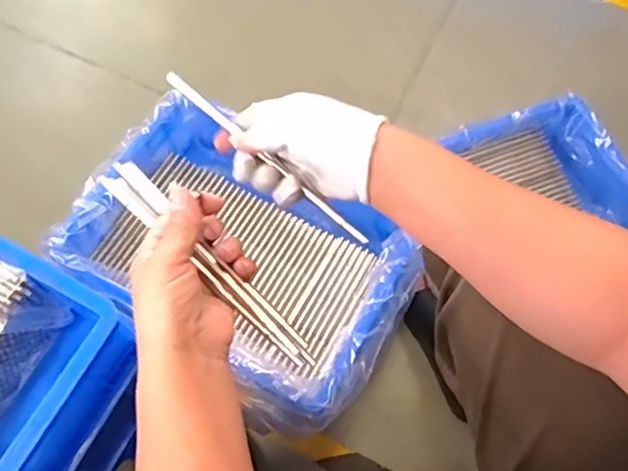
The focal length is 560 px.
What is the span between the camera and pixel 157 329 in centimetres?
35.7

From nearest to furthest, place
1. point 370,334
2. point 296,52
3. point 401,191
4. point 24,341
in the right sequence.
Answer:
point 401,191, point 24,341, point 370,334, point 296,52

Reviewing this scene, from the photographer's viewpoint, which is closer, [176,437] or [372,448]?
[176,437]

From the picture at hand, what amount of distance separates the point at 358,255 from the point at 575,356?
0.407 m

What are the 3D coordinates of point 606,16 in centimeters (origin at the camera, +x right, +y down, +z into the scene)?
(58.9, -44.2, 112.7)

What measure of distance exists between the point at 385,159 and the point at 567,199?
25.89 inches

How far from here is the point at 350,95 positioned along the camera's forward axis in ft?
3.400

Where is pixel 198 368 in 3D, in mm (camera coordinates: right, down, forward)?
(-74, 85, 357)

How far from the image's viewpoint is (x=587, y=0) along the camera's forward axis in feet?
3.683

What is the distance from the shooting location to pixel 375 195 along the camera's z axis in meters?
0.405

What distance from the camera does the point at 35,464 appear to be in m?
0.507

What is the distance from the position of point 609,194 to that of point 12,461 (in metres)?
0.891

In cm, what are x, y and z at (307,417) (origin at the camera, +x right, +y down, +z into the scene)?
(-0.8, 20.7, 63.9)

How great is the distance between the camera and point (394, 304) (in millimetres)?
698

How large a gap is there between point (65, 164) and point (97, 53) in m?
0.227

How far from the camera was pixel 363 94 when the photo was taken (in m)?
1.029

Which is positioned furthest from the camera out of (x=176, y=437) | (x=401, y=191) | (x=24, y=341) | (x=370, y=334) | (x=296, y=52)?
(x=296, y=52)

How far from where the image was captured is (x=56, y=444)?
52.7 centimetres

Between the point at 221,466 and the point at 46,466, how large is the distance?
27.3 cm

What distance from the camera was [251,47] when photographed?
3.454 feet

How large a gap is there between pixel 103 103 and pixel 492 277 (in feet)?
2.970

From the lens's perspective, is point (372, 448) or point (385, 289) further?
point (372, 448)

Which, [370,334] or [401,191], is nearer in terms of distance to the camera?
[401,191]
